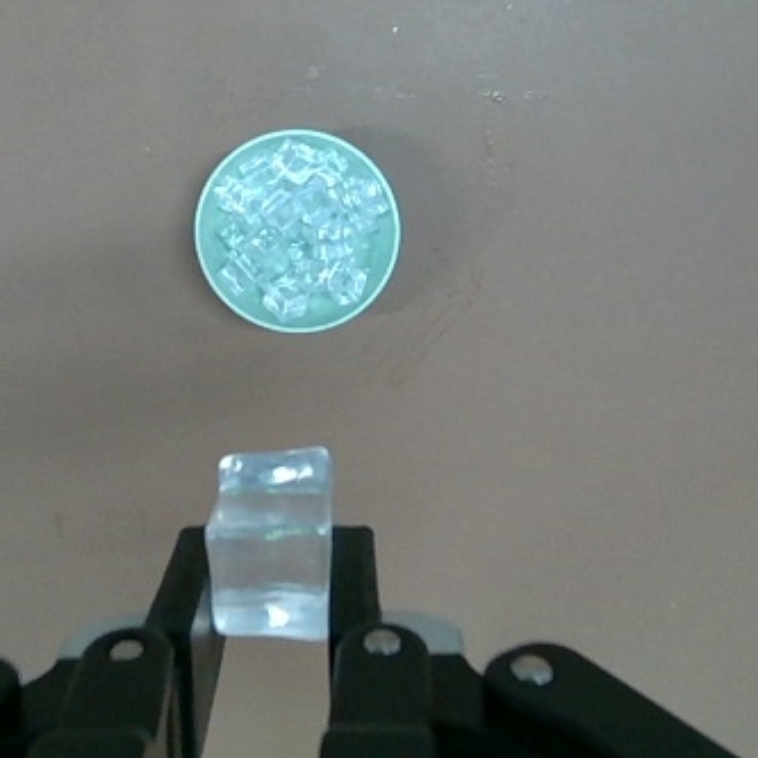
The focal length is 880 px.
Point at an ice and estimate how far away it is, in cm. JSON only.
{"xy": [269, 529], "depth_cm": 14.7}
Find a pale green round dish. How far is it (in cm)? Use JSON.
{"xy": [381, 244], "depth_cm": 58.1}
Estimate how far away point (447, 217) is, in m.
0.625
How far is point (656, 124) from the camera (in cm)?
61.2
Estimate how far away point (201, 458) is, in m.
0.660
